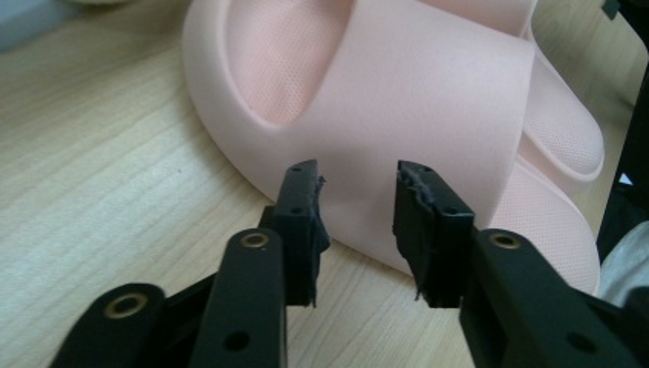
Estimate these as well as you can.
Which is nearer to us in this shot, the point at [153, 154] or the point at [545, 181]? point at [153, 154]
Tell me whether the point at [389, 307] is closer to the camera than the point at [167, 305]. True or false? false
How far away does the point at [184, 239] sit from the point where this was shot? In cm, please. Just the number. 13.4
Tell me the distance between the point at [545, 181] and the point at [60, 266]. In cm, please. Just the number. 23.0
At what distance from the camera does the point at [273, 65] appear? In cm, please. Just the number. 14.2
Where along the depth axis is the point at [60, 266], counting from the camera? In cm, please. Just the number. 11.5
